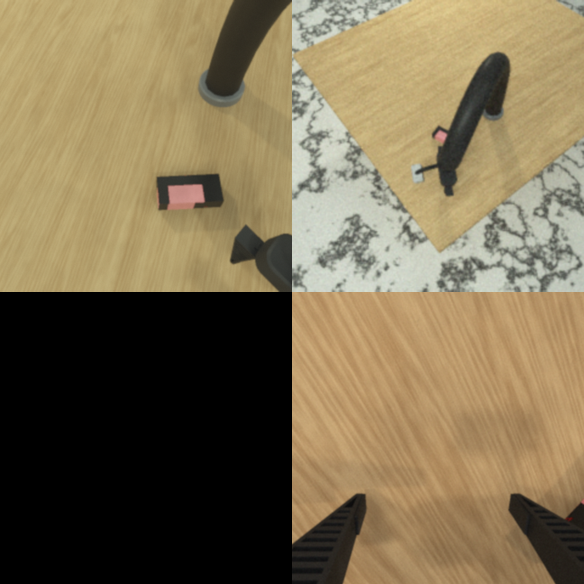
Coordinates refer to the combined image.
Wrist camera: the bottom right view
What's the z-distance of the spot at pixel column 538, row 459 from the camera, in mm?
209 millimetres.
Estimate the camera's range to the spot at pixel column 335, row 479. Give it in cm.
15.8 centimetres.
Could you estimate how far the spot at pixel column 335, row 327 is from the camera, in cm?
13.4 centimetres.
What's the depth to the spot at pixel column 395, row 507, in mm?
178 millimetres.
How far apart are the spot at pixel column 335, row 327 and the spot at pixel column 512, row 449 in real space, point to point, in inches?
6.4 inches.
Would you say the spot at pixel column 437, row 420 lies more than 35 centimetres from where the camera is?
No.
